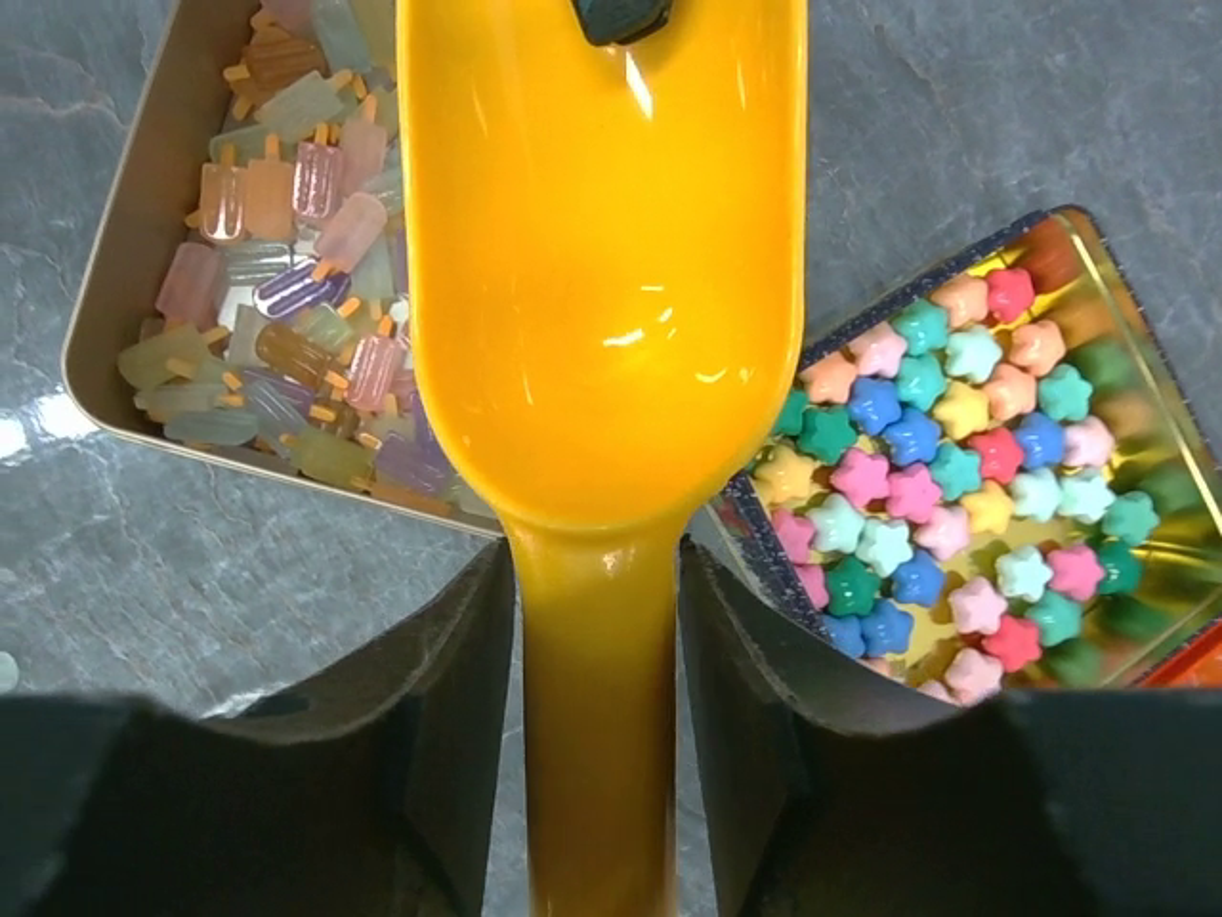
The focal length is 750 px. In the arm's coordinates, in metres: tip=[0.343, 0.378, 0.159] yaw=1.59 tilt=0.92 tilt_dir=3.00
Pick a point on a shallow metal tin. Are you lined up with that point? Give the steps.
Shallow metal tin: pixel (1165, 459)
Going straight down, the gripper lands at: (598, 564)
Offset right in the picture ≈ 0.263 m
Offset up in the picture ≈ 0.026 m
Picture right, in the arm's axes = (cos(yaw), sin(yaw)) = (cos(1.59), sin(1.59)) = (-0.019, 1.000)
Picture up, in the arm's axes = (-sin(yaw), cos(yaw)) = (-1.000, -0.019)
Move = offset right × picture right + offset up × picture up = 0.263 × (-0.019, 1.000) + 0.026 × (-1.000, -0.019) = (-0.031, 0.263) m
Goal = tip + move = (0.343, 0.378) + (-0.031, 0.263) = (0.312, 0.641) m
Distance to move = √((-0.031)² + 0.263²) = 0.265 m
Lined up (within 0.02 m)? 0.265 ≥ 0.02, so no
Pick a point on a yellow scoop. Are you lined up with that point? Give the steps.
Yellow scoop: pixel (608, 205)
Going straight down, the gripper lands at: (598, 564)
Offset right in the picture ≈ 0.000 m
Offset up in the picture ≈ 0.068 m
Picture right, in the arm's axes = (cos(yaw), sin(yaw)) = (cos(1.59), sin(1.59)) = (-0.019, 1.000)
Picture up, in the arm's axes = (-sin(yaw), cos(yaw)) = (-1.000, -0.019)
Move = offset right × picture right + offset up × picture up = 0.000 × (-0.019, 1.000) + 0.068 × (-1.000, -0.019) = (-0.068, -0.001) m
Goal = tip + move = (0.343, 0.378) + (-0.068, -0.001) = (0.275, 0.377) m
Distance to move = √((-0.068)² + (-0.001)²) = 0.068 m
Lined up (within 0.02 m)? 0.068 ≥ 0.02, so no
